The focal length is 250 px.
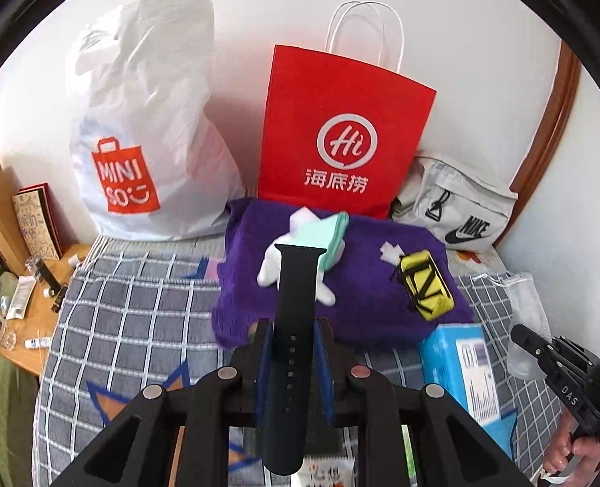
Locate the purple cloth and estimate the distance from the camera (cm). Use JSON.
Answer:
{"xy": [376, 305], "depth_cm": 31.7}

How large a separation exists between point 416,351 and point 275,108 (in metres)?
0.363

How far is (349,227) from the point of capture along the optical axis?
39.6 centimetres

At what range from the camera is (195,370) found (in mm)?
215

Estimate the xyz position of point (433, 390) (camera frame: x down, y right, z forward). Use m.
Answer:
(0.046, 0.043, 0.060)

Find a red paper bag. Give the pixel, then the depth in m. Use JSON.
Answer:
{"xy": [344, 137], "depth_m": 0.309}

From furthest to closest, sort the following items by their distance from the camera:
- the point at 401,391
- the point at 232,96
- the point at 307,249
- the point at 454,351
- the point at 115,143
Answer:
the point at 232,96, the point at 454,351, the point at 115,143, the point at 307,249, the point at 401,391

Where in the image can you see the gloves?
[316, 241]

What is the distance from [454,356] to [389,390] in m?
0.234

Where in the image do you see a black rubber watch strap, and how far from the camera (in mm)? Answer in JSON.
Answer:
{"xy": [296, 305], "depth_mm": 130}

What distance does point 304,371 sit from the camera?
4.22 inches

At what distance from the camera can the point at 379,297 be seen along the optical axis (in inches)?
12.92

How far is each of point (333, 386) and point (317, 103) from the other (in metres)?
0.303

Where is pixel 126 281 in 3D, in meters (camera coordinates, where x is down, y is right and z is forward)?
(0.045, -0.227, 0.263)

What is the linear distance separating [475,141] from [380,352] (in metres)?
0.527

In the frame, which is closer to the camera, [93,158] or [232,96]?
[93,158]

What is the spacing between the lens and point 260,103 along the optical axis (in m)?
0.359

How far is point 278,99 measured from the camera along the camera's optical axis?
26.8 cm

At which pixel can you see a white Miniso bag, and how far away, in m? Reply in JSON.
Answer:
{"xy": [136, 145], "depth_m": 0.192}

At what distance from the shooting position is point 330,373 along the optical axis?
7.3 cm

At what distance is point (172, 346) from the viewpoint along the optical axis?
22.8 cm

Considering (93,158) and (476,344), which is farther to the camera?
(476,344)

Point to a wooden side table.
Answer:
(41, 317)
